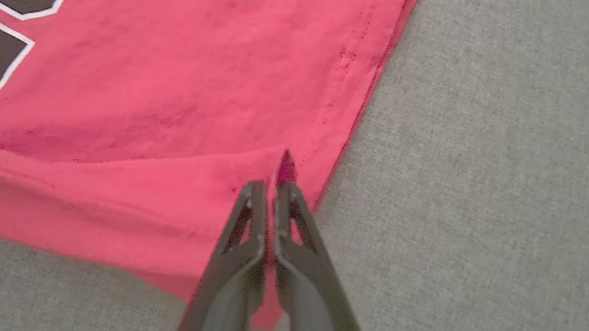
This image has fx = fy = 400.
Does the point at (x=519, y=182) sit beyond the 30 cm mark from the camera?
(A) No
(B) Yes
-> (A) No
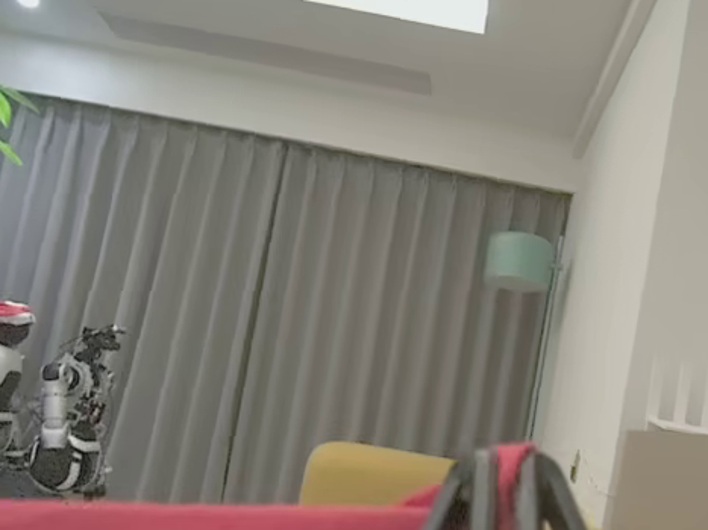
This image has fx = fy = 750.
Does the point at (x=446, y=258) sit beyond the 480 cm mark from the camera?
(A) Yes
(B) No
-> (B) No
